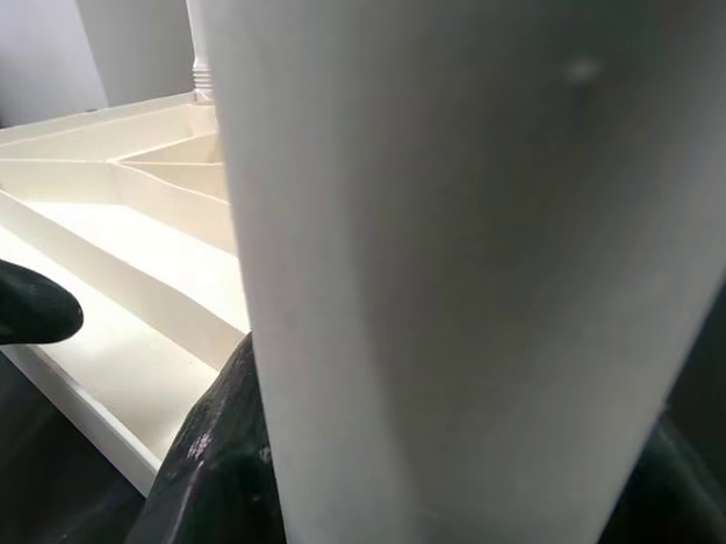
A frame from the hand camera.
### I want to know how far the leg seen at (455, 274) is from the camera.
Around 4.8 centimetres

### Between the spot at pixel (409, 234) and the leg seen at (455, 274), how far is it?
Around 0.6 centimetres

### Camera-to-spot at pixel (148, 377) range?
Around 20.3 centimetres

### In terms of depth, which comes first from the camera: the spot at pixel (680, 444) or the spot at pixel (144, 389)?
The spot at pixel (680, 444)

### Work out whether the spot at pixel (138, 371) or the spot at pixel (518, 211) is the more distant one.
The spot at pixel (138, 371)

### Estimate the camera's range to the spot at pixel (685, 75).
Around 4.0 centimetres

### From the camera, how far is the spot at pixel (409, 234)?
Around 4.8 centimetres

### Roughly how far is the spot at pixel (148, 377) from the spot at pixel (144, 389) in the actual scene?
Around 0.7 centimetres

